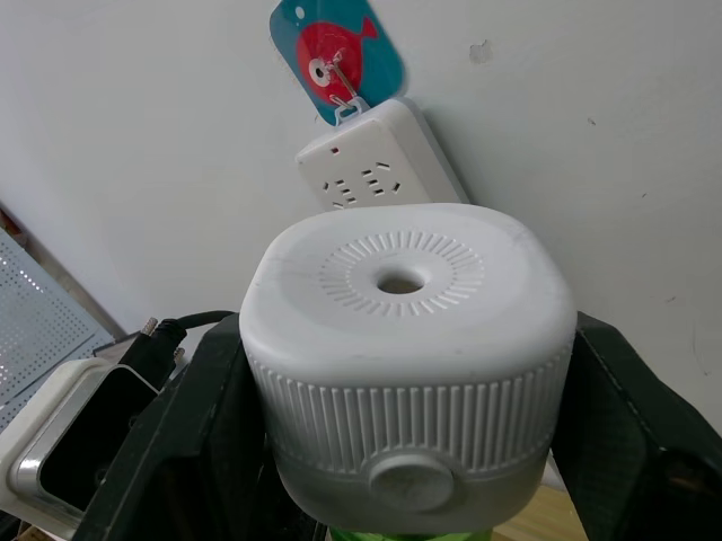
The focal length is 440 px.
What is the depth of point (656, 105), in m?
0.193
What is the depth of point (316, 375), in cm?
6.1
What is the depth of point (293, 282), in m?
0.077
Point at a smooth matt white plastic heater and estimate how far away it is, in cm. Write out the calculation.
Position in the image: (407, 331)
Edges: (253, 369), (566, 369)
Apparent span = 566 − 253 = 313 px
True span ≈ 4.8 cm
Distance = focal length × true span ÷ apparent span = 440 × 4.8 ÷ 313 = 6.7 cm
